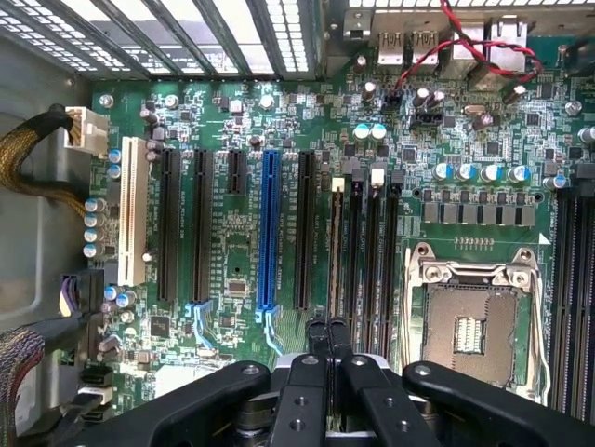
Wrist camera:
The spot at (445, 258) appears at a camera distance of 20.6 centimetres.
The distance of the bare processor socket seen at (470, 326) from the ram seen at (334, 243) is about 9.0 centimetres.
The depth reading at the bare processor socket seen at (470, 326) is 20.5 centimetres.
